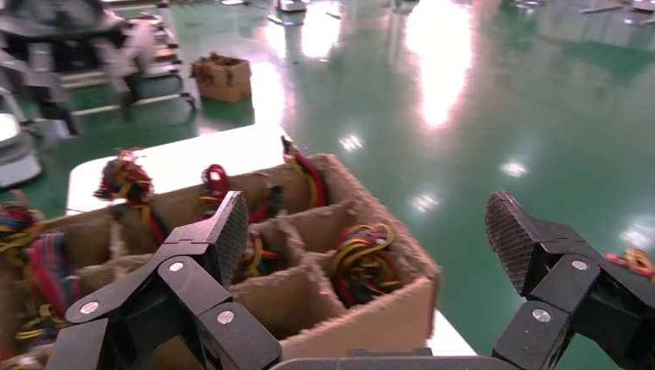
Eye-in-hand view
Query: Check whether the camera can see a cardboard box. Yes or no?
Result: yes
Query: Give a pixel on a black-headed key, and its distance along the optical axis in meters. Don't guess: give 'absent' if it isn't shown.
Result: absent
